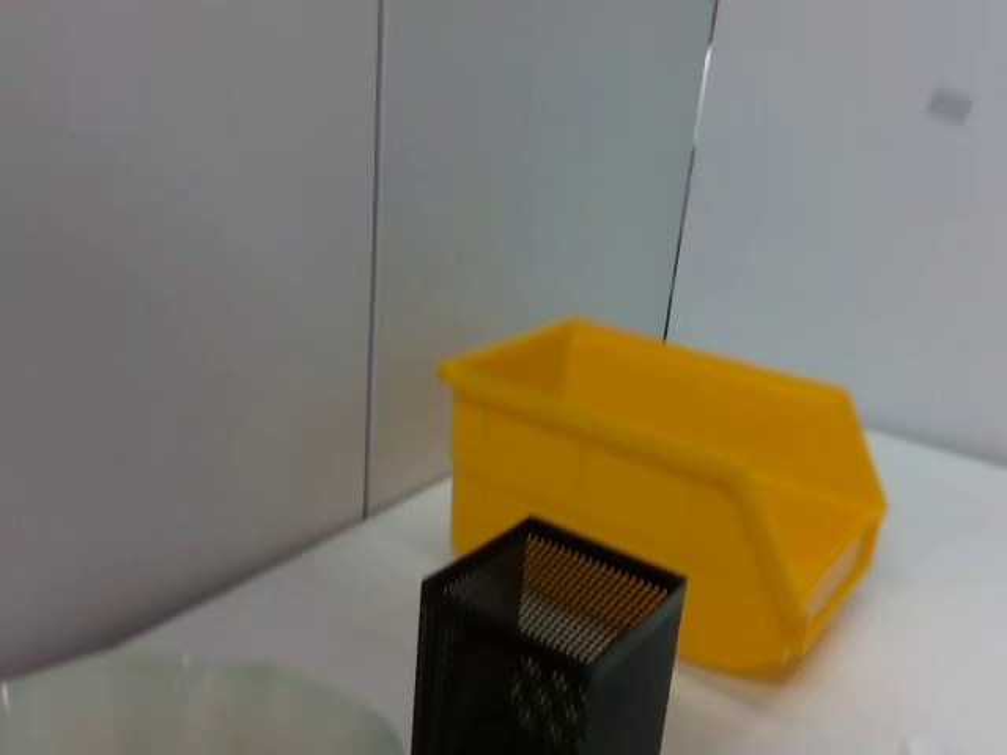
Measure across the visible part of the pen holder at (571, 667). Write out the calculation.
Real size ~ 9.5 cm
Edges: (419, 634), (676, 648)
Size in pixels = sqrt((676 - 419)**2 + (648 - 634)**2) = 257 px
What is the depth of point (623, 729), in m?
0.34
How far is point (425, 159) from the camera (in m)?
0.57
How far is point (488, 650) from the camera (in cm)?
32.4
